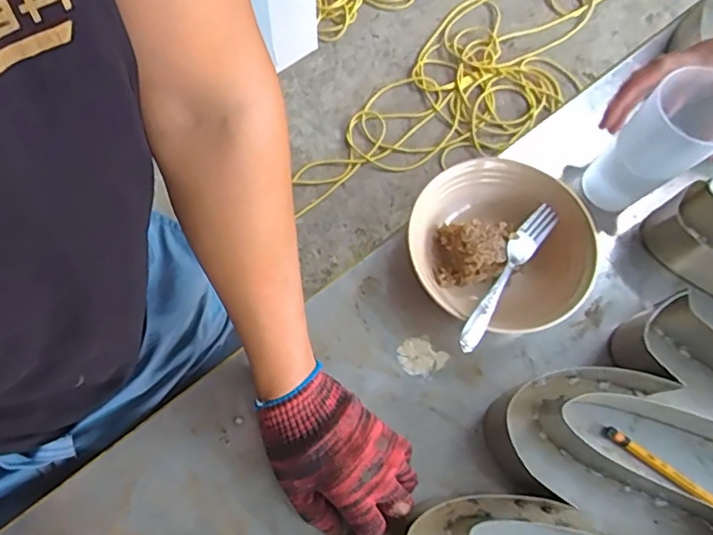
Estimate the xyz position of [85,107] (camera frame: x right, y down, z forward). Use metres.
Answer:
(-0.129, -0.075, 0.255)

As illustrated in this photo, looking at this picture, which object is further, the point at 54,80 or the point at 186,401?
the point at 186,401

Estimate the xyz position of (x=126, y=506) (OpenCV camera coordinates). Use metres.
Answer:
(-0.203, 0.211, 0.448)

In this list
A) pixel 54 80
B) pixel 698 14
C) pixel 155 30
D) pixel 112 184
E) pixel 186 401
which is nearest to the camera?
pixel 54 80

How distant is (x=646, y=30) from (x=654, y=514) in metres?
1.515

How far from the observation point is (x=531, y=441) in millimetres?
520

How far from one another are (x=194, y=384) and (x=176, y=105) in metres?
0.272

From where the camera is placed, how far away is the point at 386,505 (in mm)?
440

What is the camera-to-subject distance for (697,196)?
0.606 m

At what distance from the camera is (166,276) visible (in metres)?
0.484

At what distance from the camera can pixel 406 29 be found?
1.660 m

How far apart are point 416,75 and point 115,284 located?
1.403 m

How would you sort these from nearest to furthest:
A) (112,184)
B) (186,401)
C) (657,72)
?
(112,184) < (186,401) < (657,72)

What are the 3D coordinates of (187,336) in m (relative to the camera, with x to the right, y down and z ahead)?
(-0.159, 0.065, 0.500)

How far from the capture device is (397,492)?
44.7 cm

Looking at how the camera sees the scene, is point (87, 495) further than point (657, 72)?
No

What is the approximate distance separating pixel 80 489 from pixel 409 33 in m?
1.512

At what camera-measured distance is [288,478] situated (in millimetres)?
442

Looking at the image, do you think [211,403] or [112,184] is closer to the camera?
[112,184]

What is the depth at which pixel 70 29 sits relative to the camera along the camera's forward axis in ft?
0.758

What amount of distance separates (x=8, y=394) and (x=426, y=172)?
1.261 m

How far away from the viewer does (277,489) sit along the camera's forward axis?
18.72 inches

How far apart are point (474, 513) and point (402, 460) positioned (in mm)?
86
